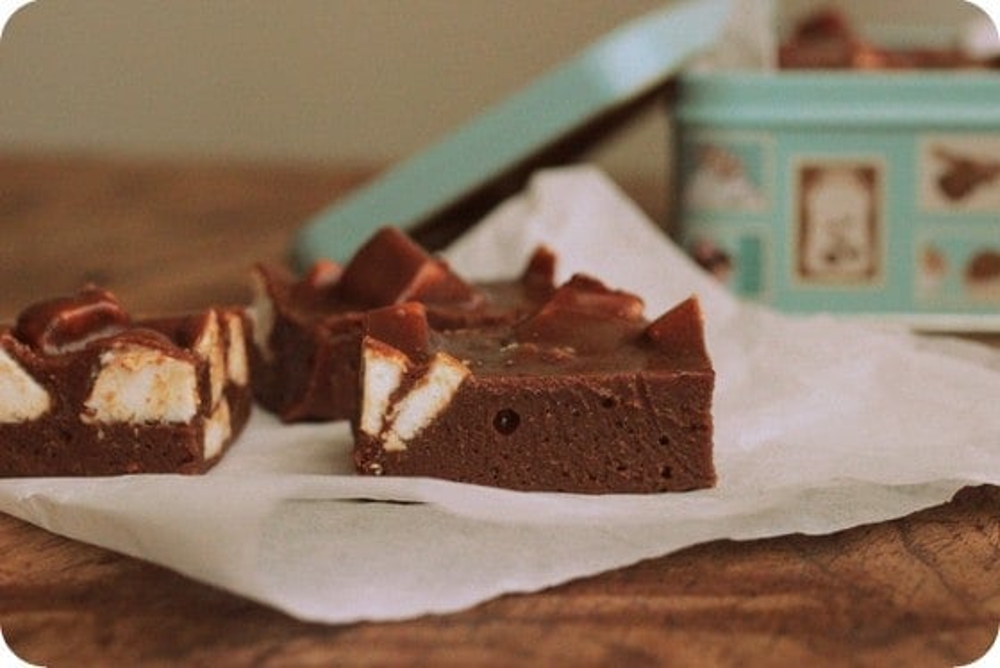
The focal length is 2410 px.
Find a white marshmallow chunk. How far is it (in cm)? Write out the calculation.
Location: (141, 388)
Endpoints: (91, 390), (197, 386)
Size in the image = sqrt((197 - 91)^2 + (390 - 386)^2) = 106 px
Physical size ≈ 1.3 cm
Depth = focal length * physical size / size in the image = 2410 * 1.3 / 106 = 29.6 cm
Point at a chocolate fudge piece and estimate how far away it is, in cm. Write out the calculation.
Location: (541, 397)
Endpoints: (363, 397), (709, 397)
Size in the image = 709 - 363 = 346 px
Physical size ≈ 4.2 cm
Depth = focal length * physical size / size in the image = 2410 * 4.2 / 346 = 29.3 cm
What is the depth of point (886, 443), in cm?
30.6
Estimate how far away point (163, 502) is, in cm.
27.2
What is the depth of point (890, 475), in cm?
28.9
